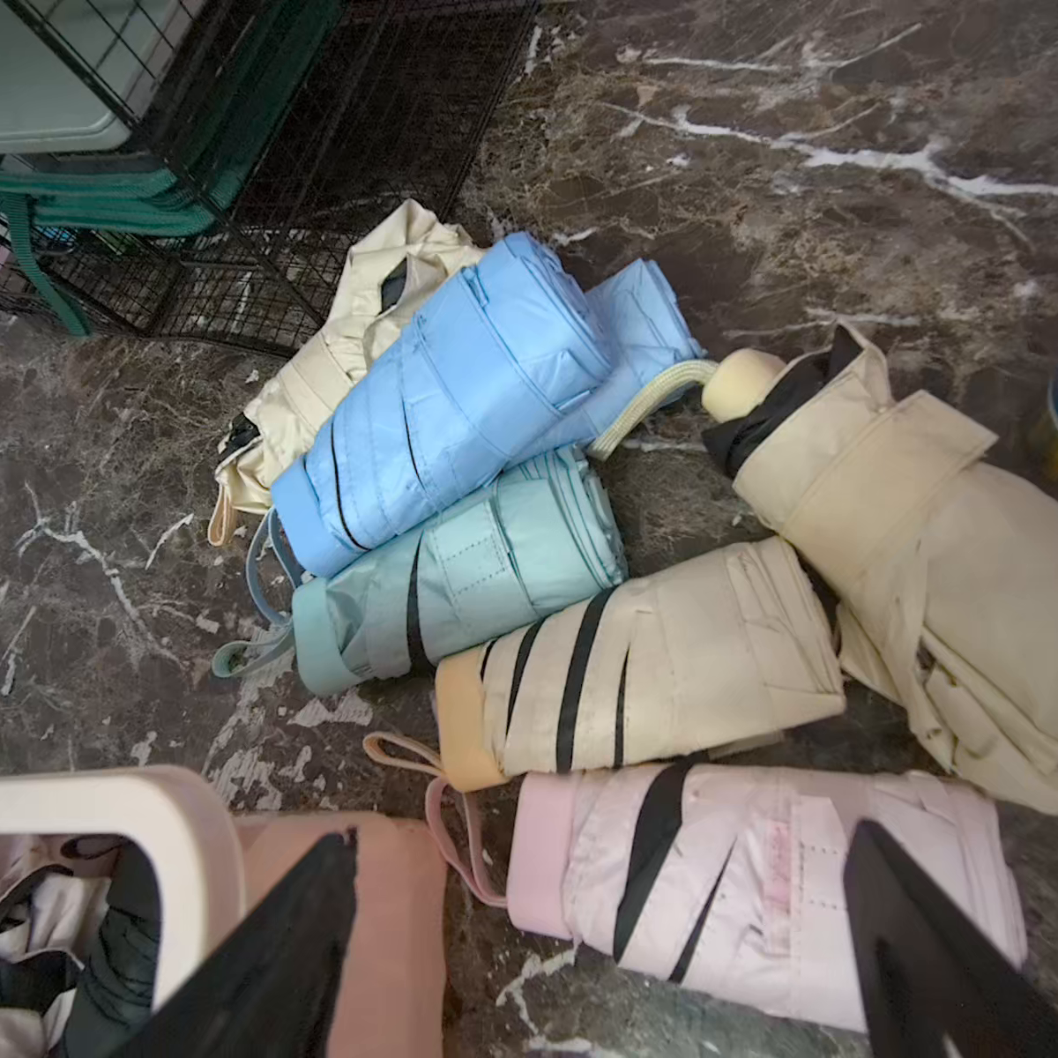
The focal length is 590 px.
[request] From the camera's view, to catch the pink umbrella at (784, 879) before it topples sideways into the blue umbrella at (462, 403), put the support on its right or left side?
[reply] left
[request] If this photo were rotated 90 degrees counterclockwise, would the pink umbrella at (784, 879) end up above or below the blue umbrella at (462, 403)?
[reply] above
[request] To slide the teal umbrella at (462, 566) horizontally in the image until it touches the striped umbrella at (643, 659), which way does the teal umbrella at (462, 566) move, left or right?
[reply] right
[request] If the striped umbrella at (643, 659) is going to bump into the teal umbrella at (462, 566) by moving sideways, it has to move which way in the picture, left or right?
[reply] left
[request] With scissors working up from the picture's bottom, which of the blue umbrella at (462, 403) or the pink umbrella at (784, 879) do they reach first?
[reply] the pink umbrella
